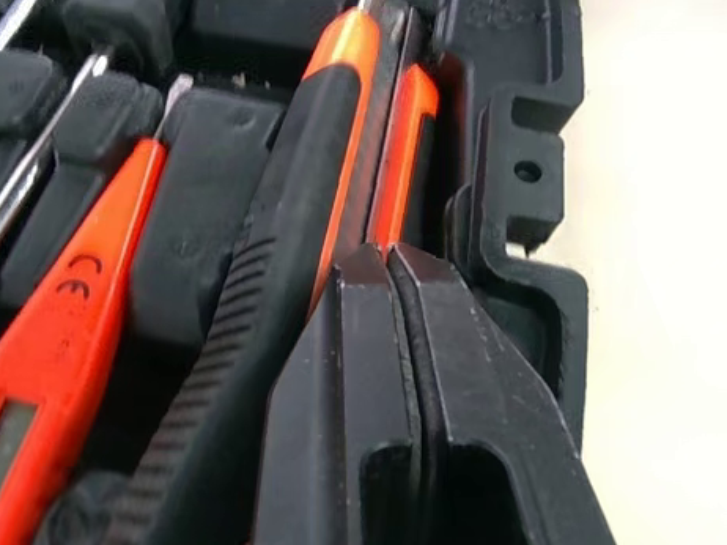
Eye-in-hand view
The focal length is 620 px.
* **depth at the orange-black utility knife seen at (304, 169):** 104 mm
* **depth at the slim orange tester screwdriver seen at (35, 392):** 91 mm
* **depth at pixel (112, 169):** 113 mm
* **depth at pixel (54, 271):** 100 mm
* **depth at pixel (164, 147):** 116 mm
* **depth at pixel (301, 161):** 105 mm
